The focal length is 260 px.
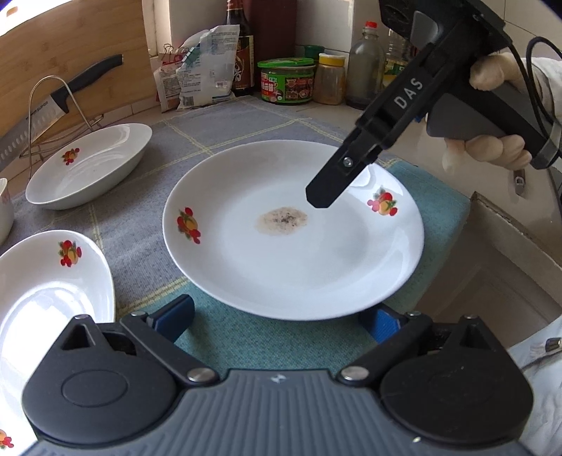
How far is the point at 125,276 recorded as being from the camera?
166 mm

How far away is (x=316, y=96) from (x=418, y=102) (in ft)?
1.301

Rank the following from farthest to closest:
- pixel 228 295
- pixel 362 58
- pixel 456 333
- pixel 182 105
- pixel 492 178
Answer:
pixel 182 105 → pixel 362 58 → pixel 492 178 → pixel 228 295 → pixel 456 333

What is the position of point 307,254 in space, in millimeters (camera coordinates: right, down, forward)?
(19, 14, 178)

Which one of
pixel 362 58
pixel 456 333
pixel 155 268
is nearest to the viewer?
pixel 456 333

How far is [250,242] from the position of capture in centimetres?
18.5

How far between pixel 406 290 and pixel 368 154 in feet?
0.321

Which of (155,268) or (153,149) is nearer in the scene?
(155,268)

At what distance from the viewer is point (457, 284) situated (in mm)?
360

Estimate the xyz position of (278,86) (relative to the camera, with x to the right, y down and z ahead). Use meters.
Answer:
(-0.001, -0.256, 0.400)

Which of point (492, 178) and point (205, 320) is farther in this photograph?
point (492, 178)

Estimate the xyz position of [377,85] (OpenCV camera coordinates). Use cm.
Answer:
(18.2, -27.5, 39.9)

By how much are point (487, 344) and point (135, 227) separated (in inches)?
9.61

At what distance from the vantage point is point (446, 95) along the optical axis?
0.436ft

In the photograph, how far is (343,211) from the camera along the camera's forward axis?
20.8 cm

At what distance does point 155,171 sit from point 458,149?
29.3cm

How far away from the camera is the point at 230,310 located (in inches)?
6.05

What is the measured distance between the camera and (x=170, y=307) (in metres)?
0.114

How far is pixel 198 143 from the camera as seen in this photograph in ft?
1.011

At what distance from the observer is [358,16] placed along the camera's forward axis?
0.342 meters

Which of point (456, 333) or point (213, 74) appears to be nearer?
point (456, 333)

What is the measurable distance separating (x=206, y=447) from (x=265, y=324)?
4.43 inches

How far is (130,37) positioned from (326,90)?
366mm
